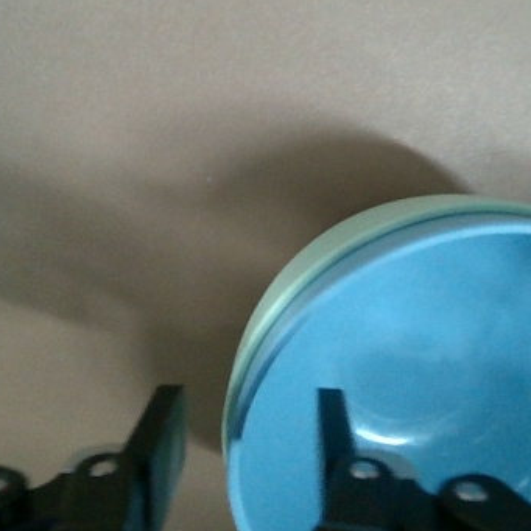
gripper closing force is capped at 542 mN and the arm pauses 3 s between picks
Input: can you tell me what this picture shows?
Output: a blue bowl nested in a pale green one on a beige surface, with black gripper fingers at the bottom edge.
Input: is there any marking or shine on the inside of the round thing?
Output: yeah, there's a bright white glare spot on its glossy inside.
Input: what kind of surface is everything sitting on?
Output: a plain beige surface
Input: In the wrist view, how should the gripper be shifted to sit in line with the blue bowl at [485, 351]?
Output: right 3 inches; up 0 inches
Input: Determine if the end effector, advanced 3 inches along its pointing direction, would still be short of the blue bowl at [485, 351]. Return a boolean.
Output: false
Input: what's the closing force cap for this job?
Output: 542 mN
